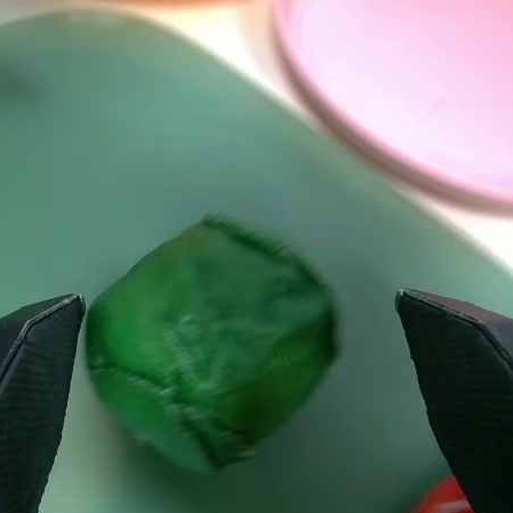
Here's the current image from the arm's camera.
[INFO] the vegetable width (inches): 2.1
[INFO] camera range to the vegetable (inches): 3.6
